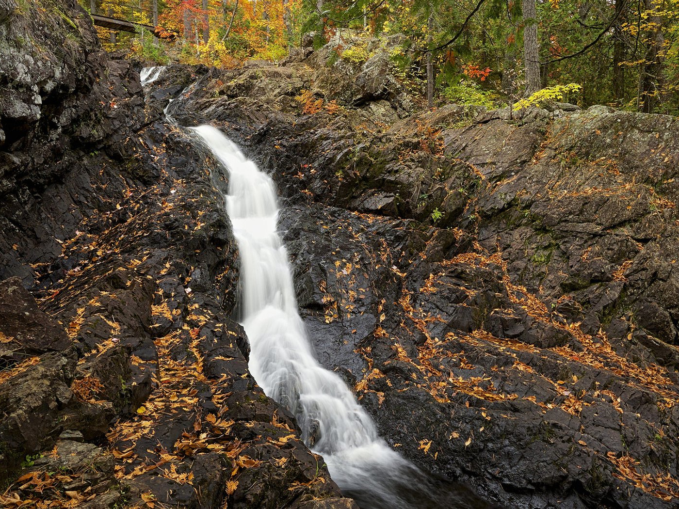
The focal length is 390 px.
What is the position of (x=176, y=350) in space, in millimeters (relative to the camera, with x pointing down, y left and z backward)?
(1336, 2256, -5650)

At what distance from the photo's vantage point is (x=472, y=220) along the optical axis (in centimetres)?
991

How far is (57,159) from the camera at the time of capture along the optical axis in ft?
25.0

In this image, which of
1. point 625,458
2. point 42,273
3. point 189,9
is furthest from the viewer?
point 189,9

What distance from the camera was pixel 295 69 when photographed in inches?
700

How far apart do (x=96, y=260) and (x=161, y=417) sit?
3749mm

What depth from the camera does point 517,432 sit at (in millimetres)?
5752

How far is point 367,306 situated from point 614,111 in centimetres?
804

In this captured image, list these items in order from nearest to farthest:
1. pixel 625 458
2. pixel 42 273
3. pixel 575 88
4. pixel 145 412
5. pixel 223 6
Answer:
pixel 145 412 < pixel 625 458 < pixel 42 273 < pixel 575 88 < pixel 223 6

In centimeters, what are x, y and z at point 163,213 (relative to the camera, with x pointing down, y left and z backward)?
(-80, 342, -795)

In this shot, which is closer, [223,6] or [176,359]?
[176,359]

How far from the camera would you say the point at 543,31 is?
1326cm

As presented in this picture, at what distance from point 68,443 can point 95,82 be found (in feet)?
27.3

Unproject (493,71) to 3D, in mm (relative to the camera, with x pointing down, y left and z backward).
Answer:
(-7523, -6392, -15824)

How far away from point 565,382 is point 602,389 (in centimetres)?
56

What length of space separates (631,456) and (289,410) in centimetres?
516

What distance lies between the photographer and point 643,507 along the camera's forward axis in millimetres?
4982

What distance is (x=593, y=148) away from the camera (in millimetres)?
9285

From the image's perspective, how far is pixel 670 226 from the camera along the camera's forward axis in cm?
781

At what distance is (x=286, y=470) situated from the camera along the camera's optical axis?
4253 mm

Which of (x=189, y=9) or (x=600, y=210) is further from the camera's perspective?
(x=189, y=9)

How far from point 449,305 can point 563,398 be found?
2.64 meters
